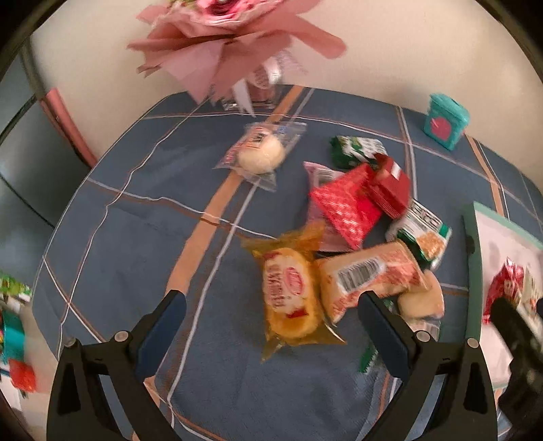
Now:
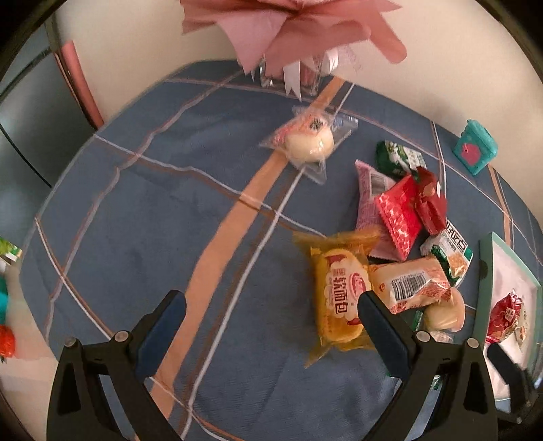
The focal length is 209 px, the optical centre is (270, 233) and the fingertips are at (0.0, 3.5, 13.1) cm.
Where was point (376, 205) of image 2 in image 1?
[313, 200]
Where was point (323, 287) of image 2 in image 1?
[263, 284]
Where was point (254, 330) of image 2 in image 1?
[218, 331]
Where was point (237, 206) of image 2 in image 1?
[200, 224]
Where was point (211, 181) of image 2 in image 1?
[179, 206]
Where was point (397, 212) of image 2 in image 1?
[340, 203]
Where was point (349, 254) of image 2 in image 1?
[290, 251]
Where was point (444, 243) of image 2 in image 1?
[410, 225]
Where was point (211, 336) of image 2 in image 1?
[183, 339]
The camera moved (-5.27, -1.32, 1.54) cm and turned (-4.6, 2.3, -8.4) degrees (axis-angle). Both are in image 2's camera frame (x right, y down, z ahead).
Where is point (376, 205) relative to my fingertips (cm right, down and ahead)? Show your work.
In image 1: (313, 200)
Lens distortion: too large to triangulate
Depth ≈ 15.3 cm
Right of the camera ≈ 8.6 cm
Down from the camera ≈ -2.3 cm
From the fingertips = (right, down, depth) − fingertips = (8.6, -2.3, 15.3) − (0.0, 3.5, 13.1) = (8.6, -5.8, 2.2) cm
Between the fingers? no
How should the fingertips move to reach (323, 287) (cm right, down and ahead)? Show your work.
In image 1: (263, 284)
Lens distortion: small
Without the rotation = (263, 284) rotated by (4.6, -2.3, 8.4) degrees = (249, 265)
Shift in x = 249 − 323 = -74 px
Pixels from centre = 249 − 270 = -21 px
Depth = (focal length × move right − pixels from centre × move ahead) / shift = (209 × (-5.27) − (-21) × 1.54) / (-74) = (-1101.43 − (-32.34)) / (-74) = -1069.09 / (-74) = 14.4 cm
Right of the camera ≈ 3.9 cm
Down from the camera ≈ 3.9 cm
From the fingertips = (right, down, depth) − fingertips = (3.9, 3.9, 14.4) − (0.0, 3.5, 13.1) = (3.9, 0.4, 1.3) cm
Between the fingers? maybe
